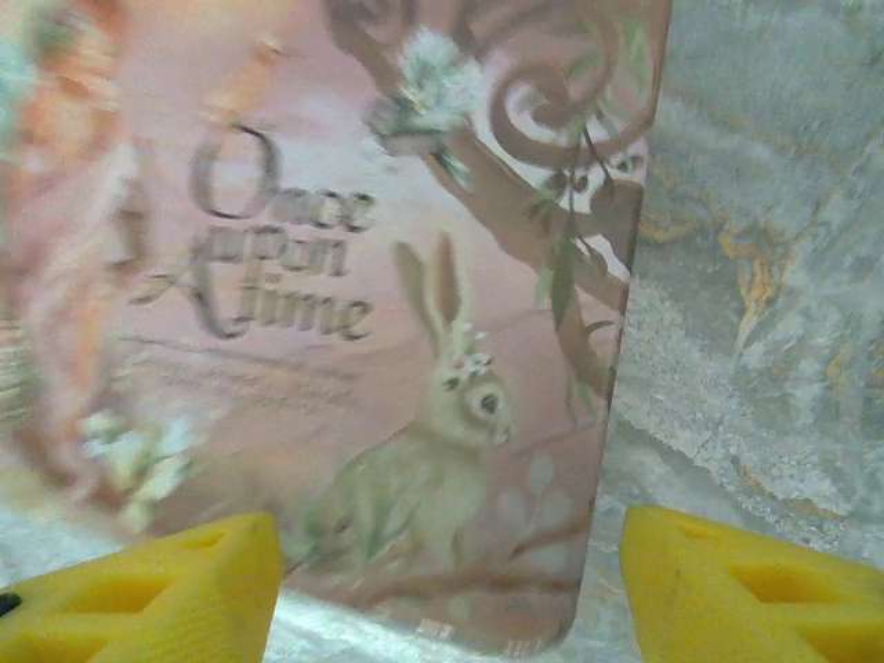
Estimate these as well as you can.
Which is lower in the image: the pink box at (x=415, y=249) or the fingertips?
the fingertips
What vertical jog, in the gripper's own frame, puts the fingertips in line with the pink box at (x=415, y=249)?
up 3.2 centimeters
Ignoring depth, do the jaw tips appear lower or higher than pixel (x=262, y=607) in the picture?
higher
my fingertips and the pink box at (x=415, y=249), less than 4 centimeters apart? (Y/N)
N
